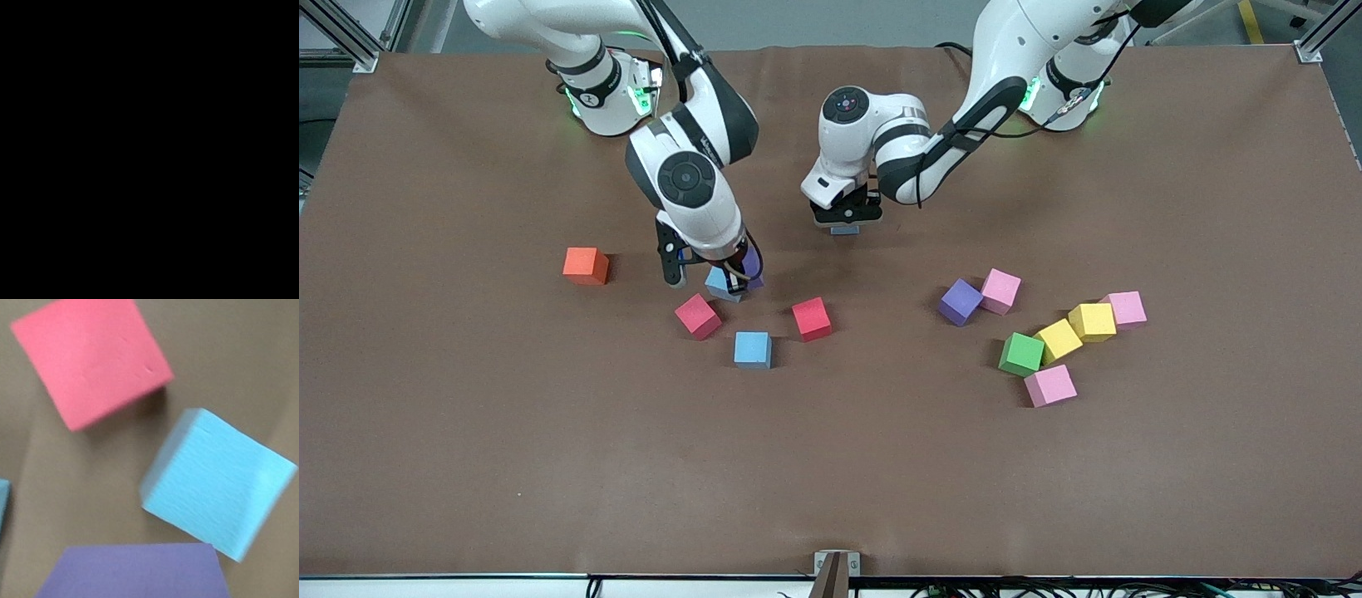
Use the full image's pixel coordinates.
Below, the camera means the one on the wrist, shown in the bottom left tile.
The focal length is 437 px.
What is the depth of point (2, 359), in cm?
26.6
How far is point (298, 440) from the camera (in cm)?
28.7
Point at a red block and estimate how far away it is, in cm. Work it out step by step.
Pixel: (91, 348)
Edge pixels: (41, 379), (145, 324)
Apparent size = sqrt((145 - 41)**2 + (379 - 324)**2) = 118 px
True size ~ 5.8 cm
Distance from the camera = focal length * true size / apparent size = 437 * 5.8 / 118 = 21.5 cm
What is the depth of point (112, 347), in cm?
21.5
